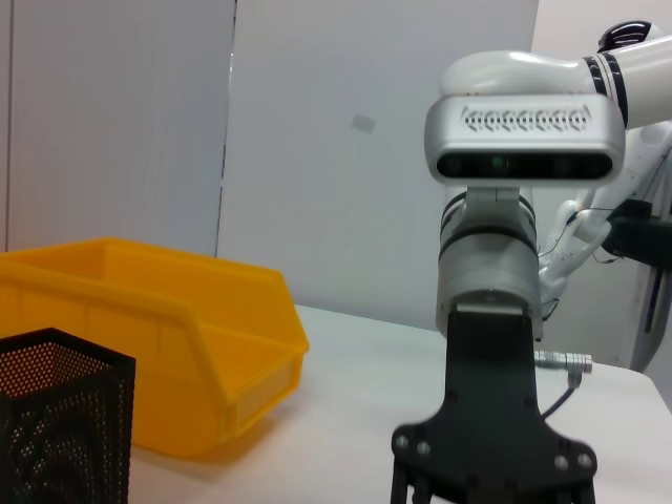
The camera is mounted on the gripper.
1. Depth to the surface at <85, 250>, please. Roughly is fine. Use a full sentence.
The surface at <85, 250> appears at a camera distance of 0.59 meters.
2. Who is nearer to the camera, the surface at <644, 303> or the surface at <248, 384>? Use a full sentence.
Of the surface at <644, 303> and the surface at <248, 384>, the camera is closer to the surface at <248, 384>.
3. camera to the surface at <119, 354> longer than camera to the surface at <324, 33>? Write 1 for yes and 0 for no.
0
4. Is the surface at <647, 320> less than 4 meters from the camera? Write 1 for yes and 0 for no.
1
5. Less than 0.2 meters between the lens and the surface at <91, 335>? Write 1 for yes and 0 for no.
0
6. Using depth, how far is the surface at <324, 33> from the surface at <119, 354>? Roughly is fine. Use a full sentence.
Between the surface at <324, 33> and the surface at <119, 354>, the distance is 0.65 meters.
